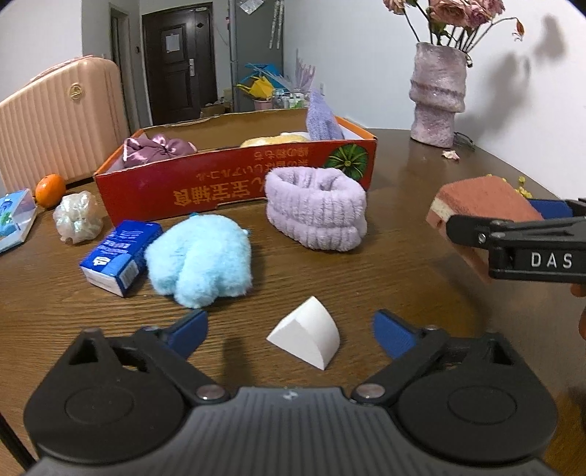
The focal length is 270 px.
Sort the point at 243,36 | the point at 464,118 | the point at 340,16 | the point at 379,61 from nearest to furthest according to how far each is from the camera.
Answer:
the point at 464,118 < the point at 379,61 < the point at 340,16 < the point at 243,36

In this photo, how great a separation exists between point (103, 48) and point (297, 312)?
136.26 inches

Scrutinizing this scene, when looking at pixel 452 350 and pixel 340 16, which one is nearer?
pixel 452 350

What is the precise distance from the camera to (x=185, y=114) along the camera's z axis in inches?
158.87

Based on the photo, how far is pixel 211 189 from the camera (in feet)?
0.93

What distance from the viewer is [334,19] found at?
4.016 ft

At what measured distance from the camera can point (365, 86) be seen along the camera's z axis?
1.16 meters

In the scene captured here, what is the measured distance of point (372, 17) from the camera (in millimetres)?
890

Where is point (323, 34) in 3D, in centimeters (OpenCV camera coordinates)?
(21.1, -139.9, 141.4)

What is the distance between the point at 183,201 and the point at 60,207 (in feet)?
0.52

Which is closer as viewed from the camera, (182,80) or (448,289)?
(448,289)

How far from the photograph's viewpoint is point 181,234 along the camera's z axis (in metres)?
0.20

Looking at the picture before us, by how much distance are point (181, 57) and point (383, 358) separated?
485.0 centimetres

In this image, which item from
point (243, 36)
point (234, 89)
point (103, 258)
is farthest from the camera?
point (234, 89)

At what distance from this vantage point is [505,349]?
0.07 metres

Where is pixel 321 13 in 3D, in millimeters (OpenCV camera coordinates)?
(201, -1566, 1353)

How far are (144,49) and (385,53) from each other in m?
4.23

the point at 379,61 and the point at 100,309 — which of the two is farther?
the point at 379,61

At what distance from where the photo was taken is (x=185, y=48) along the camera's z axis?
130.97 inches

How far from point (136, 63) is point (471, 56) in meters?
4.30

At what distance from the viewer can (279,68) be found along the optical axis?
99.06 inches

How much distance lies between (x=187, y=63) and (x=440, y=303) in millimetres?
4814

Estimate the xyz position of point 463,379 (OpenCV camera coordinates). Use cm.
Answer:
(4.6, 3.6, 5.7)
